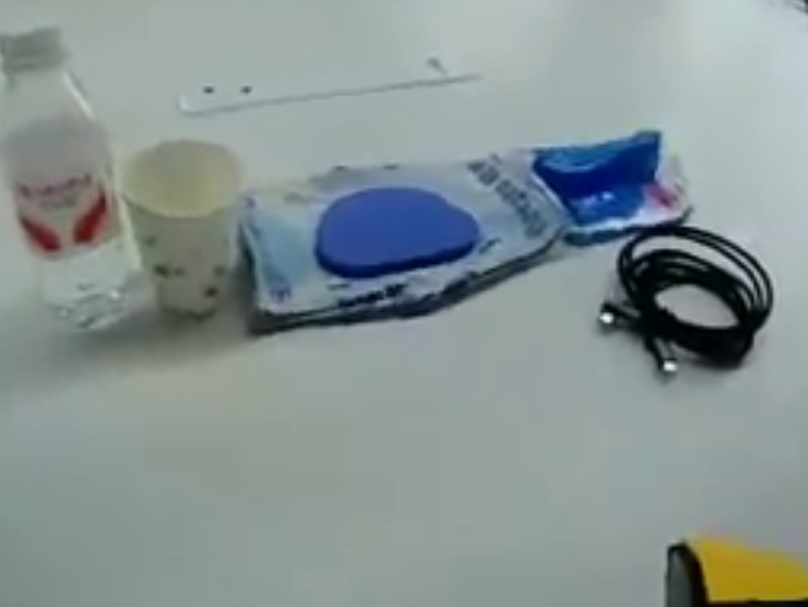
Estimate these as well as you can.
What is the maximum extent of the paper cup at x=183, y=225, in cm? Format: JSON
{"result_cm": 9.9}

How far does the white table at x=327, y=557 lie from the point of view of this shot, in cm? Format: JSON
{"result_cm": 27.2}

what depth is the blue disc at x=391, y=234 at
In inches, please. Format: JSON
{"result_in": 16.7}

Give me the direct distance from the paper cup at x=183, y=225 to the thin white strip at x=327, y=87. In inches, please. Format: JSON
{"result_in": 12.7}

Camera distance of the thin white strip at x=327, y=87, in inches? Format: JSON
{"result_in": 23.9}

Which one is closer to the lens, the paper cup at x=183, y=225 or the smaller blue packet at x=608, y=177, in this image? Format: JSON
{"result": "paper cup"}

